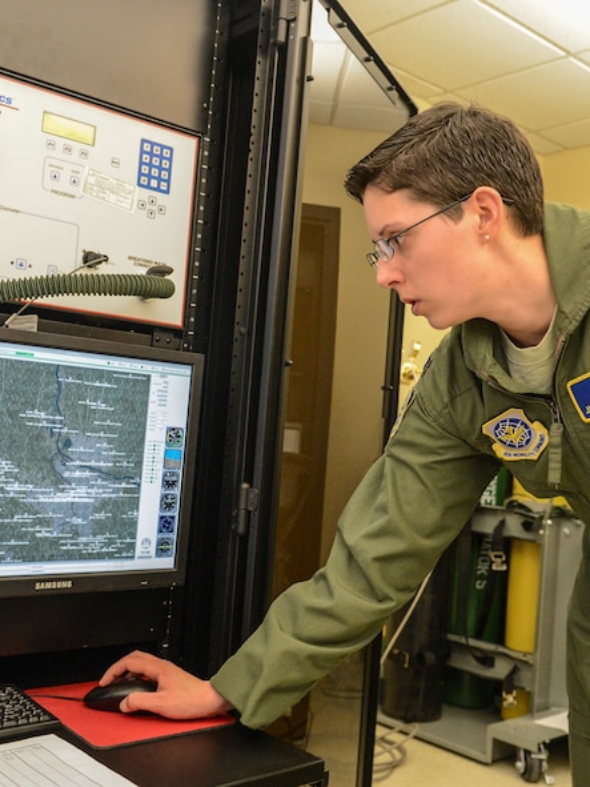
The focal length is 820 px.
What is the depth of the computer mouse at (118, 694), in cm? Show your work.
Edges: (86, 706), (156, 683)
True span ≈ 10.2 cm
Apparent span = √((156 - 86)² + (706 - 683)²) = 74 px
Depth = focal length × true span / apparent span = 820 × 10.2 / 74 = 113.0 cm
